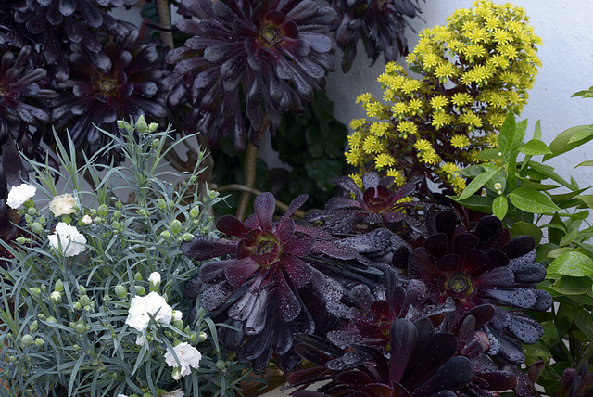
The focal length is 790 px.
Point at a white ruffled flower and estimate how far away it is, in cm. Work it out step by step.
Location: (148, 310)
Edge pixels: (126, 318), (169, 305)
Apparent size = sqrt((169 - 126)**2 + (318 - 305)**2) = 45 px
Actual size ~ 4.2 cm
Distance from the camera = focal length * actual size / apparent size = 790 * 4.2 / 45 = 73.7 cm
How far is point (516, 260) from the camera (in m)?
0.840
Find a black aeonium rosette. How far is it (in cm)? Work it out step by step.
Location: (483, 277)
Edge pixels: (433, 235), (542, 329)
Apparent size = sqrt((542 - 433)**2 + (329 - 235)**2) = 144 px
Actual size ~ 14.9 cm
Distance from the camera = focal length * actual size / apparent size = 790 * 14.9 / 144 = 81.7 cm
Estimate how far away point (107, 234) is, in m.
0.857
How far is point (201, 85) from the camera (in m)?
1.155
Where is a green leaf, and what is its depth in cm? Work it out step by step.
Location: (532, 200)
Edge pixels: (509, 194), (559, 209)
Apparent size = sqrt((559 - 509)**2 + (209 - 194)**2) = 52 px
Actual size ~ 6.1 cm
Distance from the camera = focal length * actual size / apparent size = 790 * 6.1 / 52 = 92.7 cm
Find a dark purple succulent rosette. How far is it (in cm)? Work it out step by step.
Location: (269, 282)
Edge pixels: (259, 195), (283, 367)
Apparent size = sqrt((283 - 259)**2 + (367 - 195)**2) = 174 px
Actual size ~ 17.7 cm
Distance from the camera = focal length * actual size / apparent size = 790 * 17.7 / 174 = 80.4 cm
